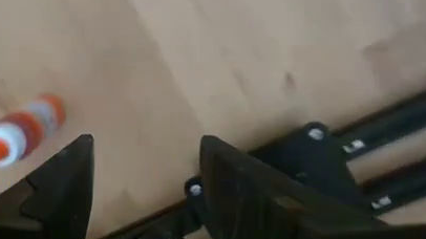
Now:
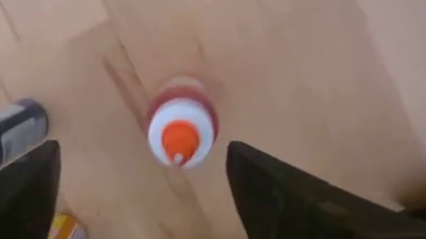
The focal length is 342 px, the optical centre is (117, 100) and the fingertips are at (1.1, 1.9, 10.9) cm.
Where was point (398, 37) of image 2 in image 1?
[181, 61]
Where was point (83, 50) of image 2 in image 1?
out of view
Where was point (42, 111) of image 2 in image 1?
out of view
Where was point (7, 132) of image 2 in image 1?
out of view
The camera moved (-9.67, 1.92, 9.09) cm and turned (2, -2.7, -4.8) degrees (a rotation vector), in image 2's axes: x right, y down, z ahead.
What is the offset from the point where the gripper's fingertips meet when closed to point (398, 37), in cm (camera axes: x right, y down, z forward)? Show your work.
In image 1: (181, 61)
Lens distortion: small
Corrected for the turn = (181, 61) rotated by (-2, 2.7, 4.8) degrees = (200, 79)
Disparity in x = 200 - 398 = -198 px
Pixels from centre = 200 - 117 = 83 px
Depth = (focal length · move right - pixels from centre · move ahead) / disparity = (342 · (-9.67) - 83 · 9.09) / (-198) = (-3307.14 - 754.47) / (-198) = -4061.61 / (-198) = 20.5 cm
Right of the camera ≈ 17.1 cm
Down from the camera ≈ -3.9 cm
From the fingertips = (right, down, depth) - fingertips = (17.1, -3.9, 20.5) - (1.1, 1.9, 10.9) = (16.0, -5.8, 9.6) cm
Between the fingers? no
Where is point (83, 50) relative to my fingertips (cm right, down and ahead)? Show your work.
In image 1: out of view, so can't triangulate
Depth by eye ≈ 24.0 cm
Right of the camera = (x - centre x) · depth / focal length = (83 - 117) · 24.0 / 342 = -2.4 cm
Down from the camera = (y - centre y) · depth / focal length = (50 - 100) · 24.0 / 342 = -3.5 cm
From the fingertips = (right, down, depth) - fingertips = (-2.4, -3.5, 24.0) - (1.1, 1.9, 10.9) = (-3.5, -5.4, 13.1) cm
Between the fingers? no
